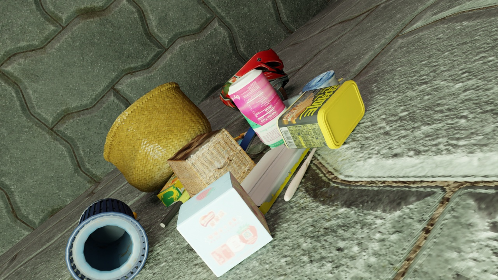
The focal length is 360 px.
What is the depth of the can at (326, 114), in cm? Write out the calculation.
Opposite edges: (281, 115), (363, 115)
Actual size ≈ 14.6 cm
Apparent size = 363 - 281 = 82 px
Distance = focal length · actual size / apparent size = 360 · 14.6 / 82 = 64.1 cm
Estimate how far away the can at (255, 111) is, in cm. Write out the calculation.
Opposite edges: (237, 79), (283, 144)
Actual size ≈ 17.6 cm
Apparent size = √((283 - 237)² + (144 - 79)²) = 80 px
Distance = focal length · actual size / apparent size = 360 · 17.6 / 80 = 79.2 cm
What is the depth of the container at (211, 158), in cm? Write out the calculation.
Opposite edges: (184, 188), (238, 144)
Actual size ≈ 15.3 cm
Apparent size = √((238 - 184)² + (188 - 144)²) = 70 px
Distance = focal length · actual size / apparent size = 360 · 15.3 / 70 = 78.7 cm
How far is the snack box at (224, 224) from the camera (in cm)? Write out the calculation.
Opposite edges: (199, 192), (246, 258)
Actual size ≈ 11.4 cm
Apparent size = √((246 - 199)² + (258 - 192)²) = 81 px
Distance = focal length · actual size / apparent size = 360 · 11.4 / 81 = 50.7 cm
